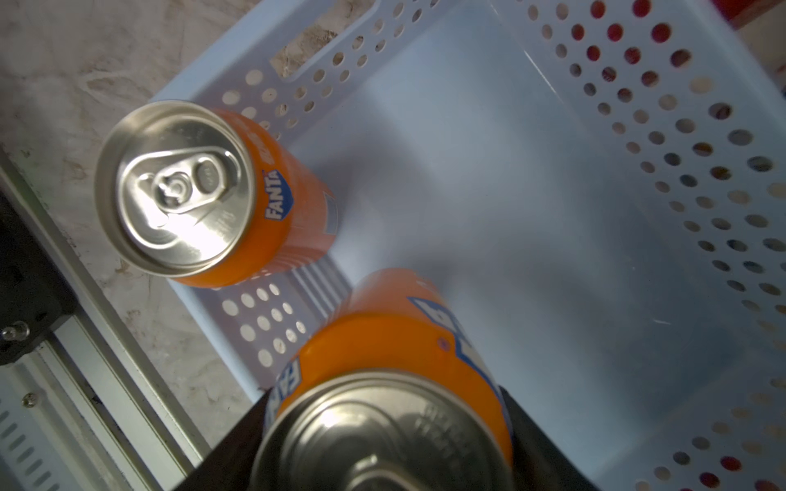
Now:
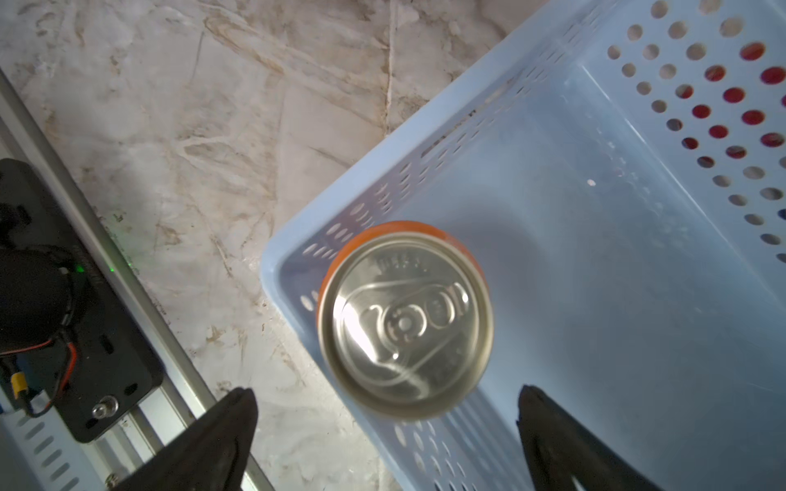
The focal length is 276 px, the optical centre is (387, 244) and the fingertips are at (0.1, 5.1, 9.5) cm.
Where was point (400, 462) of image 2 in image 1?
[223, 338]
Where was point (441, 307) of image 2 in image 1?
[211, 174]
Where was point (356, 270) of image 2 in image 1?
[136, 141]
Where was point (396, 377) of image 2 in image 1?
[174, 240]
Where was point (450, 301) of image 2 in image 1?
[219, 168]
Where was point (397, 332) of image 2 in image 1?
[169, 198]
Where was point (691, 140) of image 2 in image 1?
[576, 66]
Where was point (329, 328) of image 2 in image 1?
[111, 195]
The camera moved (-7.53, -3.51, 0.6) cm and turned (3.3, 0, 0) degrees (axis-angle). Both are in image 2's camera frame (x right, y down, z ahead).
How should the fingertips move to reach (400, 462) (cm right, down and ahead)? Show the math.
In image 1: (223, 338)
Lens distortion: small
With the camera's turn undone = (223, 338) rotated by (-3.3, 0, 0) degrees = (219, 356)
Disparity in x = 219 - 400 = -181 px
Pixels from centre = 219 - 387 = -168 px
Depth = (focal length × move right - pixels from centre × move ahead) / disparity = (276 × (-7.53) - (-168) × 0.6) / (-181) = (-2078.28 - (-100.8)) / (-181) = -1977.48 / (-181) = 10.9 cm
Right of the camera ≈ 0.5 cm
Down from the camera ≈ 8.0 cm
Offset = (right, down, depth) - fingertips = (0.5, 8.0, 10.9) - (0.1, 5.1, 9.5) = (0.4, 2.9, 1.4) cm
Between the fingers? no
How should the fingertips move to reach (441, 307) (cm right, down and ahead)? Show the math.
In image 1: (211, 174)
Lens distortion: small
With the camera's turn undone = (211, 174) rotated by (-3.3, 0, 0) degrees = (213, 191)
Disparity in x = 213 - 441 = -228 px
Pixels from centre = 213 - 387 = -174 px
Depth = (focal length × move right - pixels from centre × move ahead) / disparity = (276 × (-7.53) - (-174) × 0.6) / (-228) = (-2078.28 - (-104.4)) / (-228) = -1973.88 / (-228) = 8.7 cm
Right of the camera = (x - centre x) × depth / focal length = (441 - 387) × 8.7 / 276 = 1.7 cm
Down from the camera = (y - centre y) × depth / focal length = (307 - 244) × 8.7 / 276 = 2.0 cm
Offset = (right, down, depth) - fingertips = (1.7, 2.0, 8.7) - (0.1, 5.1, 9.5) = (1.6, -3.1, -0.8) cm
Between the fingers? no
